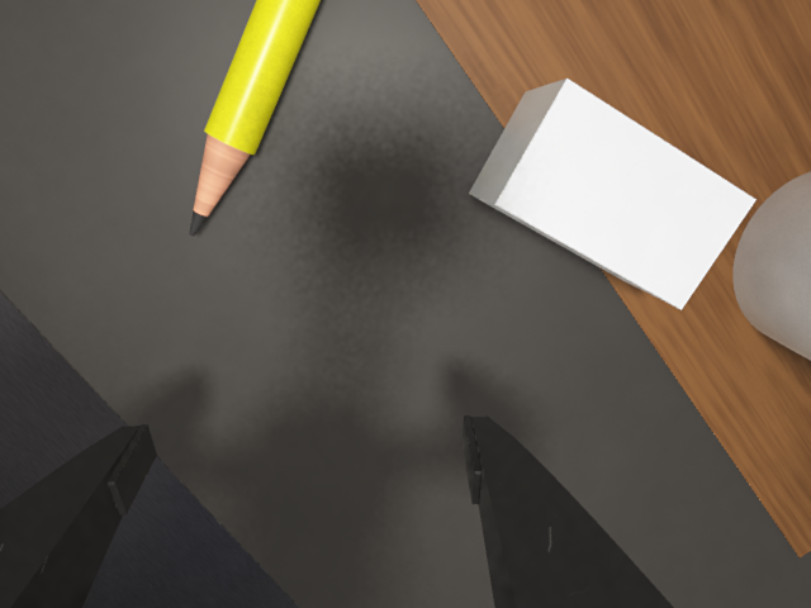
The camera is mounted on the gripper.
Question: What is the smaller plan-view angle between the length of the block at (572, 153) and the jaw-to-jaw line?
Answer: Around 29°.

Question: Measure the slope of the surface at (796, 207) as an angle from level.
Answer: Around 87°.

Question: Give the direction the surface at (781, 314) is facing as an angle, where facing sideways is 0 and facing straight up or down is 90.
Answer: Around 3°.

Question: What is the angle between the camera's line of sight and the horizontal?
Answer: Around 73°.

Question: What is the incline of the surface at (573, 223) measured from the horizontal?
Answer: Around 0°.

